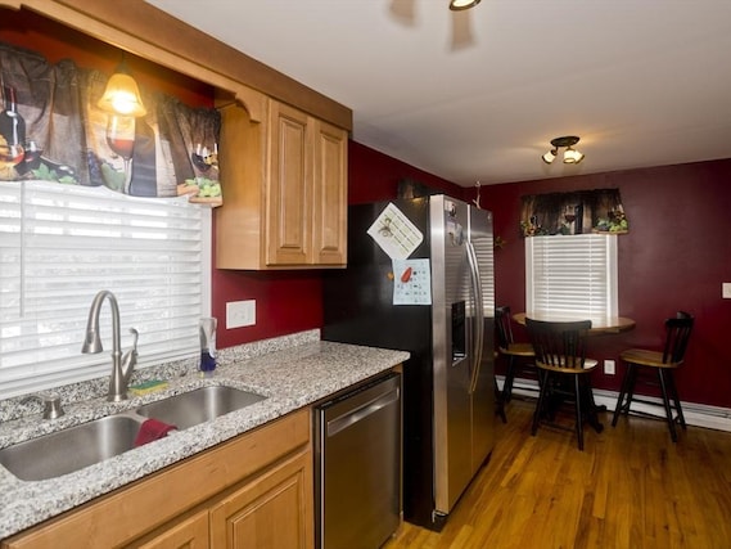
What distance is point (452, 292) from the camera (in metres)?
2.16

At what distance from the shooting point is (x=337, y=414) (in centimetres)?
168

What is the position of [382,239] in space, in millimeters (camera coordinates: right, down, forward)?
(93, -192, 2255)

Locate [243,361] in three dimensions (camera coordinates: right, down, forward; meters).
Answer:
(-0.62, 0.45, 2.08)

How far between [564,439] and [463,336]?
163 centimetres

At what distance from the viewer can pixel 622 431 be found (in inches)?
132

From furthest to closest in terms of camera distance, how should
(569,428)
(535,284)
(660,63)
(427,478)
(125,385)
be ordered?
(535,284), (569,428), (427,478), (660,63), (125,385)

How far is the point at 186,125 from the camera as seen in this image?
178 centimetres

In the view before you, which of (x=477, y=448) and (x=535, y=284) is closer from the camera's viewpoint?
(x=477, y=448)

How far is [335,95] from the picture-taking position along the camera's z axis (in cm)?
214

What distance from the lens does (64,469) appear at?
4.20 feet

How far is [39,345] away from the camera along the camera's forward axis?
4.68 ft

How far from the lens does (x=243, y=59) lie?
1727mm

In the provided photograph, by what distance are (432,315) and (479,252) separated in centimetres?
67

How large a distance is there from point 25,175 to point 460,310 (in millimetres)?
1962

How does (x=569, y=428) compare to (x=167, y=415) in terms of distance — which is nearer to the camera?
(x=167, y=415)

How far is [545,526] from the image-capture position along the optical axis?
2.16 meters

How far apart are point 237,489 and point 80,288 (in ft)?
3.08

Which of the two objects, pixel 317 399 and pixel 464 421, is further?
pixel 464 421

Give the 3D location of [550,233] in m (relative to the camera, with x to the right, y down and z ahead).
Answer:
(1.87, -0.41, 4.09)

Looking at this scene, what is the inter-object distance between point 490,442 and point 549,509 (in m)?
0.54

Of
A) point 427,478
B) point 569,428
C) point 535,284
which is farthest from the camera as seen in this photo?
point 535,284

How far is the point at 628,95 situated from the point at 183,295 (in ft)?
8.10
